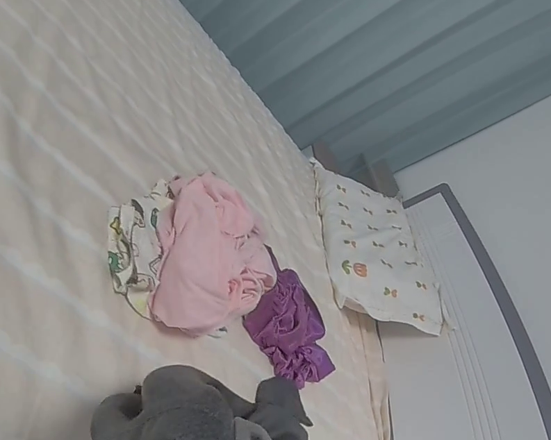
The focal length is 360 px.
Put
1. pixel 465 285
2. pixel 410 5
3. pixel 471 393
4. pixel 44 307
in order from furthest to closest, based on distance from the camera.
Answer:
pixel 410 5 > pixel 465 285 > pixel 471 393 > pixel 44 307

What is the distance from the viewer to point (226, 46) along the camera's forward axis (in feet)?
4.863

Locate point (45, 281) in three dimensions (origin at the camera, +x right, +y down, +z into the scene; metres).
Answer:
(-0.226, 0.060, 0.308)

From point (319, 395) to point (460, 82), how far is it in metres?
1.523

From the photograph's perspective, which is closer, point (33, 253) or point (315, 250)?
point (33, 253)

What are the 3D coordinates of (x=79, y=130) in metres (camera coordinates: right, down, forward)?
(-0.264, -0.126, 0.442)

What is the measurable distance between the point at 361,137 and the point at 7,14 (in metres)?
1.594

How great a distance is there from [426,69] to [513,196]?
0.666 metres

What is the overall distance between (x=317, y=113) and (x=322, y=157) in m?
0.218

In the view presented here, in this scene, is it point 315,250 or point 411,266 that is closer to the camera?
point 315,250

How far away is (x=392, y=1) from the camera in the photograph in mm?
1349

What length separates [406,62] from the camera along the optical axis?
1.513 m

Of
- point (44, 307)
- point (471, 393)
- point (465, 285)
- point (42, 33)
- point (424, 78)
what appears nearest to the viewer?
point (44, 307)

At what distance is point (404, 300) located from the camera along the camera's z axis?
40.39 inches

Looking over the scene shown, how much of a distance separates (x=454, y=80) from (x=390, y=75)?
0.310 meters

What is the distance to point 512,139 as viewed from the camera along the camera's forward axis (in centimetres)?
148.5

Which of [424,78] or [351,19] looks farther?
[424,78]

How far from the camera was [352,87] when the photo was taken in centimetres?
159.7

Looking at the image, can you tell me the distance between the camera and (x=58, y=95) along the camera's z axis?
43.1cm

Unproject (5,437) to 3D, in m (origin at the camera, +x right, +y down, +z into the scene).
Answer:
(-0.211, 0.174, 0.207)

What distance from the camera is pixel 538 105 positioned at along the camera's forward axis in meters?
1.524

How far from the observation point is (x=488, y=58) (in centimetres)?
147.4

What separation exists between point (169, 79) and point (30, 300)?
605 millimetres
